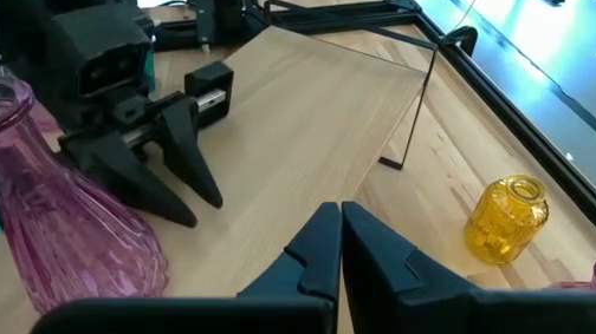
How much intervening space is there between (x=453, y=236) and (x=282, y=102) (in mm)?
248

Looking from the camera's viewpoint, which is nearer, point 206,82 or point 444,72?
point 206,82

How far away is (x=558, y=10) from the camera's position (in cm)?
261.4

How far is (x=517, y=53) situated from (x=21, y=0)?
2566 millimetres

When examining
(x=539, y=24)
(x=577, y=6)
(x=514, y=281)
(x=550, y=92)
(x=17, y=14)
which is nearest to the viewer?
(x=17, y=14)

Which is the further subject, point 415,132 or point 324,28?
point 324,28

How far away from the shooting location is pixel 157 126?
281 millimetres

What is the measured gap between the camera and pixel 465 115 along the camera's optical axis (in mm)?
573

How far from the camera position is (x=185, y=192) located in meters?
0.29

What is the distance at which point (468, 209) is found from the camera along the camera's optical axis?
0.46m

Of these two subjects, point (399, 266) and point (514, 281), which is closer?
point (399, 266)

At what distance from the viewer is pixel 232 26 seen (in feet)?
2.23

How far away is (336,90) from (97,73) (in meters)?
0.21

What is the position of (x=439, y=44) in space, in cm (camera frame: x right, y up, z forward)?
(25.6, 22.3, 68.0)

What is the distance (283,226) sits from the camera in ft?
0.89

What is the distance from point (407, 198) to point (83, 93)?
36.2cm

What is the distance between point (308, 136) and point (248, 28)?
43.5 centimetres

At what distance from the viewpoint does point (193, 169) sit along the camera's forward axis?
262 millimetres

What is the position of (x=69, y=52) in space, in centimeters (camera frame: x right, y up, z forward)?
(-13.1, 6.6, 21.8)

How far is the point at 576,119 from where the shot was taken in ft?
6.06

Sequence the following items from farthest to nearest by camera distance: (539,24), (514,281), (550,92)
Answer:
1. (539,24)
2. (550,92)
3. (514,281)

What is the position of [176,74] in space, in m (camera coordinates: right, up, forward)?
(-0.202, 0.154, 0.638)

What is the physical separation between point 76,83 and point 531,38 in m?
2.79
